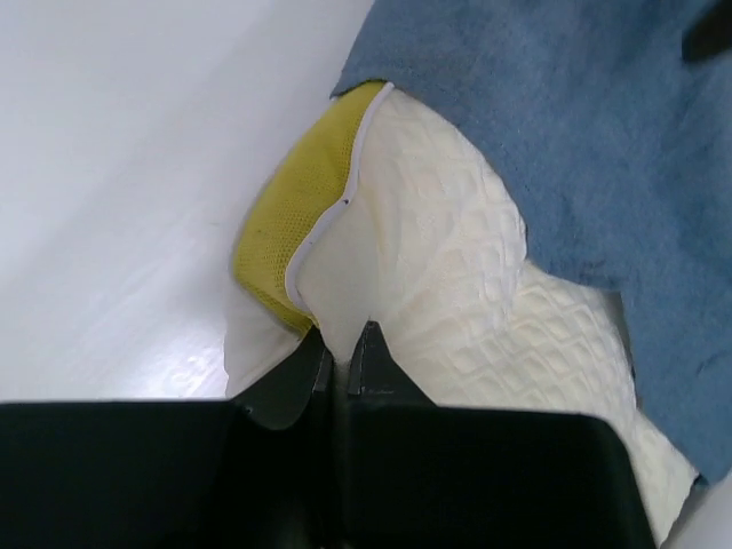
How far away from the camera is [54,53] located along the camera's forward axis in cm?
25.8

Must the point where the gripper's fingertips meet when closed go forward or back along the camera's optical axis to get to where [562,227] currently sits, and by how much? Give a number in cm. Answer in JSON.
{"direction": "forward", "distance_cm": 6.4}

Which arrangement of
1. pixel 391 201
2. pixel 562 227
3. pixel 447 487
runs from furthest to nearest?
pixel 562 227 > pixel 391 201 > pixel 447 487

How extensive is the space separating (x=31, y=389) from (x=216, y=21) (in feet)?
0.822

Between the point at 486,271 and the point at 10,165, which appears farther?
the point at 10,165

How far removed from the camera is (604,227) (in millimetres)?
224

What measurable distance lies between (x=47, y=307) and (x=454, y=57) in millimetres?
263

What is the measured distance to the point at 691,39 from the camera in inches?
4.63

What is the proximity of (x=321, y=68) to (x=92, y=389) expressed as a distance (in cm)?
25.0

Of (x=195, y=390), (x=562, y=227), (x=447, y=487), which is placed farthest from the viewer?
(x=195, y=390)

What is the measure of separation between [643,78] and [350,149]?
6.80 inches

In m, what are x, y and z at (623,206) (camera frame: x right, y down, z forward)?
(0.133, -0.037, 0.230)

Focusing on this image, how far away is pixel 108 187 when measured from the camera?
0.881 feet

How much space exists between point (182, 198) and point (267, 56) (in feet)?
0.346

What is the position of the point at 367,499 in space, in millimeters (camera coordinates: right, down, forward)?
(0, 15, 30)

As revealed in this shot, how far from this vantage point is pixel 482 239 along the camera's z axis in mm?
178

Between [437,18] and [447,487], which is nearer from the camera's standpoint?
[447,487]

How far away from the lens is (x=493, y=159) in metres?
0.188

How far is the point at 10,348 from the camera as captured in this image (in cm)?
26.1

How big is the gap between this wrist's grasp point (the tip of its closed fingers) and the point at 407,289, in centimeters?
2.5

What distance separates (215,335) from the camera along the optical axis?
0.288 meters

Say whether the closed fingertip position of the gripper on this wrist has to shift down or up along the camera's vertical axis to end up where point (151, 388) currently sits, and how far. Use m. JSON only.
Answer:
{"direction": "down", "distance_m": 0.052}

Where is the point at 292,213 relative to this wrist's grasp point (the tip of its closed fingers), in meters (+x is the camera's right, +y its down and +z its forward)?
(-0.019, -0.039, 0.001)

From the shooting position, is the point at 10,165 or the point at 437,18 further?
the point at 10,165

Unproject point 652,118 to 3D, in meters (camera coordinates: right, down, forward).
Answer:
(0.148, -0.083, 0.230)

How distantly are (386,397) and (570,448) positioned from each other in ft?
0.174

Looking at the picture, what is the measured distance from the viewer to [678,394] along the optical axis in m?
0.238
